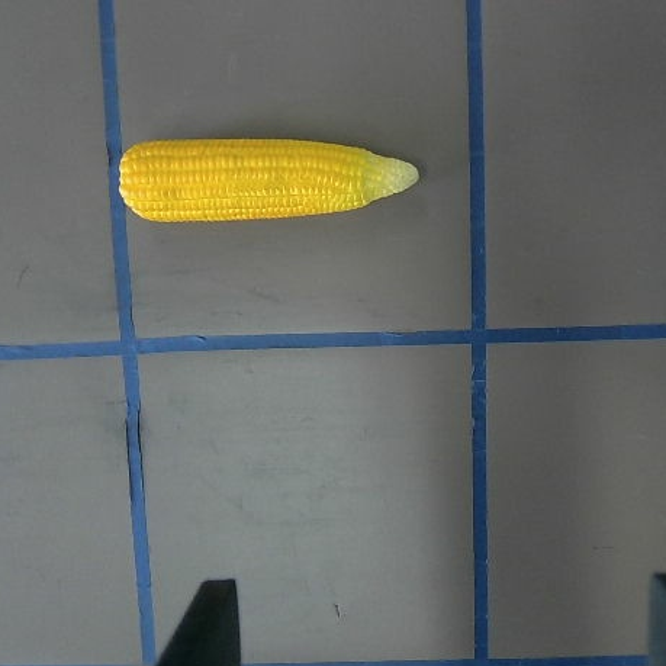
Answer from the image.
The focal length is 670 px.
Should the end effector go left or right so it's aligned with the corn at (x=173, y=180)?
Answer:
Left
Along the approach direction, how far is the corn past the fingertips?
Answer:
Approx. 0.261 m
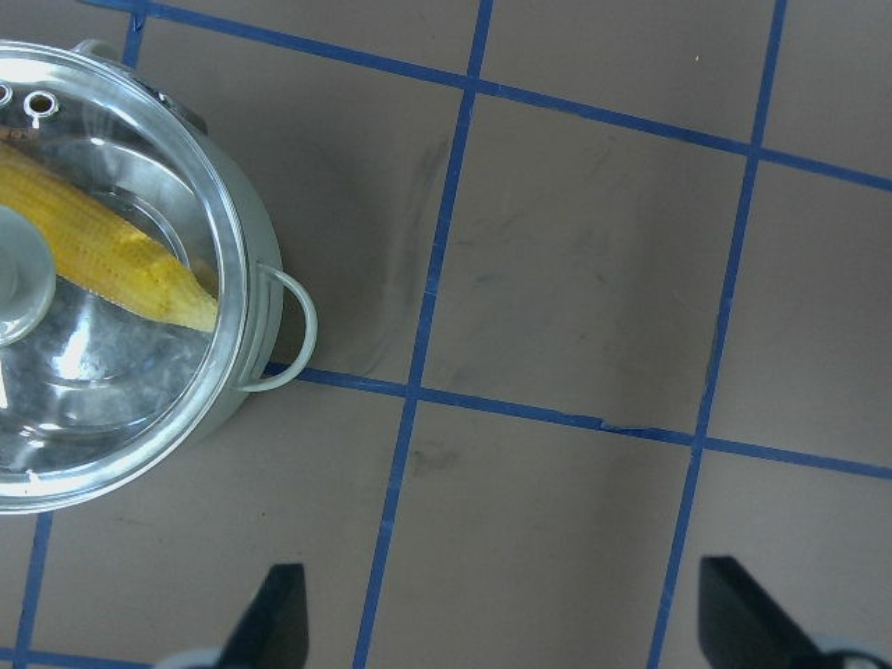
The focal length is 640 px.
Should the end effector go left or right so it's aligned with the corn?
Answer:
Left
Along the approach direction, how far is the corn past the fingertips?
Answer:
Approx. 0.223 m
